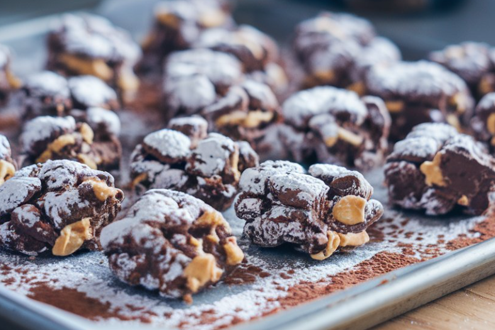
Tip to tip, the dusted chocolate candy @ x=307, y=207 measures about 5 cm.
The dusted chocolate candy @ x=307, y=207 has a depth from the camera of 43 cm.
